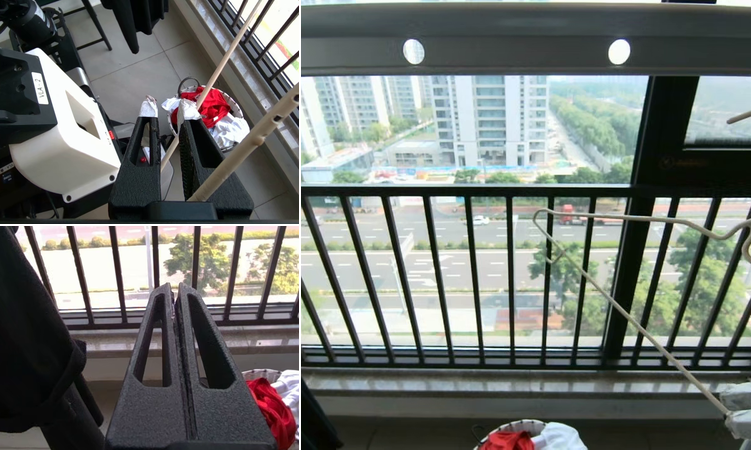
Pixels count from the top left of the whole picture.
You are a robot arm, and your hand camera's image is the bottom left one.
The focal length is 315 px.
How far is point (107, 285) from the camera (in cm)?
110.7
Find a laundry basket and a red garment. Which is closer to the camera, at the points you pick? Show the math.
Laundry basket: at (257, 373), depth ≈ 97.1 cm
Red garment: at (271, 409), depth ≈ 78.6 cm
Comparison: 78.6 < 97.1
Answer: red garment
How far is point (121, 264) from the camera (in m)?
1.036
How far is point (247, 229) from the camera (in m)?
0.947
